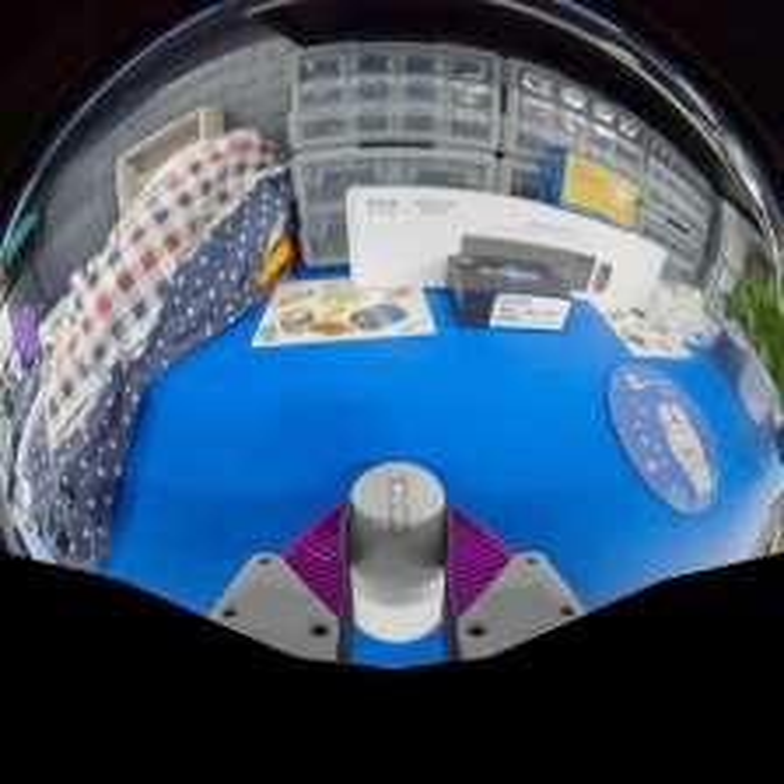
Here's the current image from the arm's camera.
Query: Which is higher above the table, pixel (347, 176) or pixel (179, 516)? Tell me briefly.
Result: Of pixel (347, 176) and pixel (179, 516), pixel (347, 176) is higher.
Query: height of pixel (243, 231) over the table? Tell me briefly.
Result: Relative to the table, the height of pixel (243, 231) is 107 millimetres.
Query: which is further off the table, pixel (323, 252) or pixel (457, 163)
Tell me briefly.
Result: Of pixel (323, 252) and pixel (457, 163), pixel (457, 163) is higher.
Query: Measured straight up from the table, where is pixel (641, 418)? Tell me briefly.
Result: Relative to the table, the height of pixel (641, 418) is 0 millimetres.
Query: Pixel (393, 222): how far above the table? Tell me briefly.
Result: Pixel (393, 222) is 96 millimetres above the table.
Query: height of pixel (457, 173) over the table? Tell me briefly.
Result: Pixel (457, 173) is 158 millimetres above the table.
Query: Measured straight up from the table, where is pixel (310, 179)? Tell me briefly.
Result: Relative to the table, the height of pixel (310, 179) is 151 millimetres.
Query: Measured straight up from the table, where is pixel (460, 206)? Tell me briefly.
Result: Relative to the table, the height of pixel (460, 206) is 120 millimetres.
